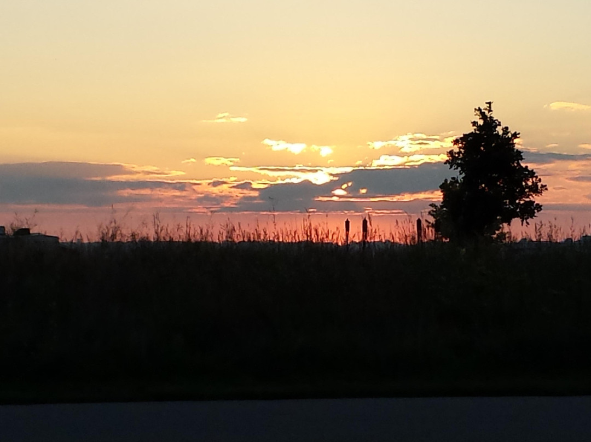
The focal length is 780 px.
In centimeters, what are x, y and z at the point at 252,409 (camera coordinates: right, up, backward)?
(-45, -199, -822)

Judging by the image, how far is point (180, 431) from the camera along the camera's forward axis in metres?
7.29

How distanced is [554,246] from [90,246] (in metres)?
9.35

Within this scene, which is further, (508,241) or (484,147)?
(484,147)

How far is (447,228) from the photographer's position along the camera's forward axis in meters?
37.4

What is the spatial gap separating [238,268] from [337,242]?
2.23m

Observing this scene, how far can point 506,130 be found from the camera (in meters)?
40.2

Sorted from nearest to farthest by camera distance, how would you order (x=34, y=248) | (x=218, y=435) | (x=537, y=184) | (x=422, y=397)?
(x=218, y=435)
(x=422, y=397)
(x=34, y=248)
(x=537, y=184)

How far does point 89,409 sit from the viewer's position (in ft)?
27.3

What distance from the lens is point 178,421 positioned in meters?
7.69

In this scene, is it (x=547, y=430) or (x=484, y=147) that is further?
(x=484, y=147)

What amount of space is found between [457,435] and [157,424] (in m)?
2.86

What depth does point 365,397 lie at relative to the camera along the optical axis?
9156 mm

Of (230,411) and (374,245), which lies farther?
(374,245)

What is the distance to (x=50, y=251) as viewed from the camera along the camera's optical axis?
50.8ft

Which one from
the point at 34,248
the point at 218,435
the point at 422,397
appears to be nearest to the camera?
the point at 218,435

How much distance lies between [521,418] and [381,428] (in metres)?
1.47

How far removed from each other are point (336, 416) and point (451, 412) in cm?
121

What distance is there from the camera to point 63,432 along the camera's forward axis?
24.0 feet

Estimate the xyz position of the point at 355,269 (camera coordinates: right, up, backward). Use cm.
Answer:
(114, -91, -1463)

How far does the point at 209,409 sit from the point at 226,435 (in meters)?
1.09

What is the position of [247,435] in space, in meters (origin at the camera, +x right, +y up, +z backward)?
(-0.44, -1.97, -7.17)

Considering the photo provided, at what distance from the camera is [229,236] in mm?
16047
